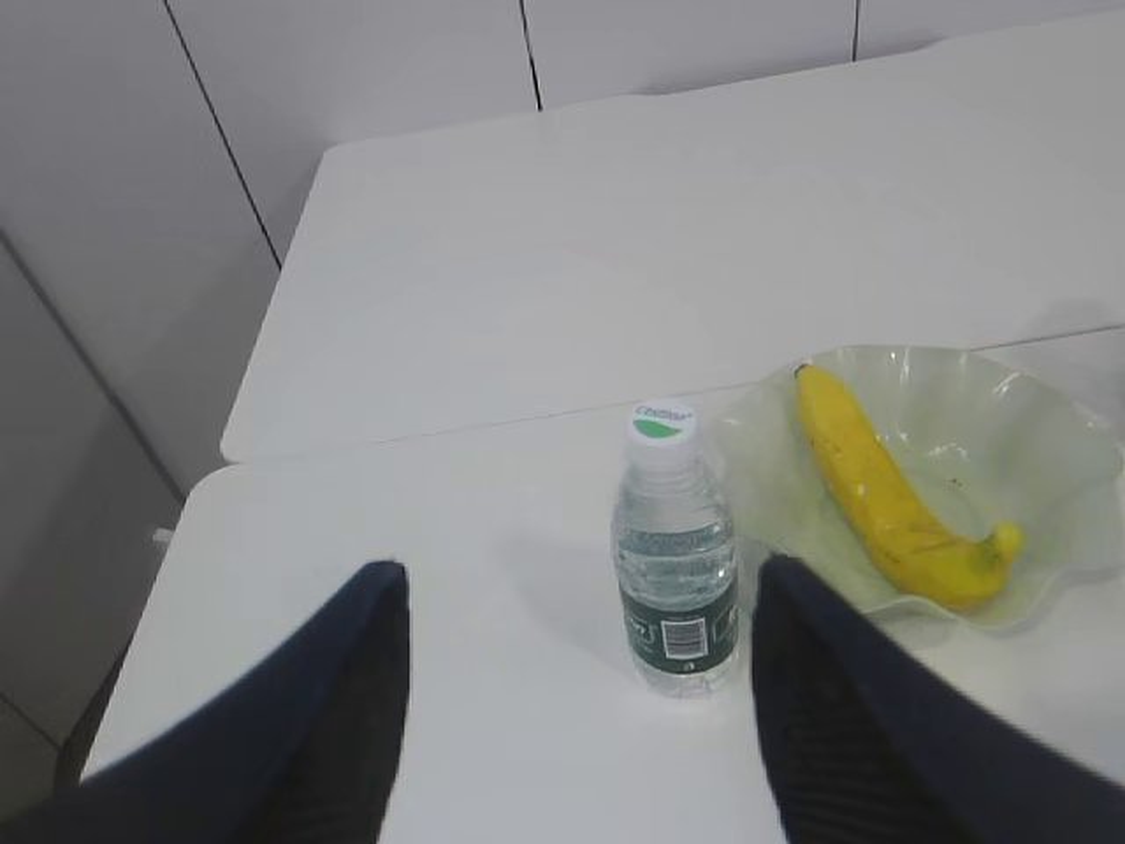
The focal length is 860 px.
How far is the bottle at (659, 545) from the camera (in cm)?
39.9
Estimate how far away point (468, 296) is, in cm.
77.2
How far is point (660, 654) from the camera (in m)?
0.427
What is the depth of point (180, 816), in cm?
6.4
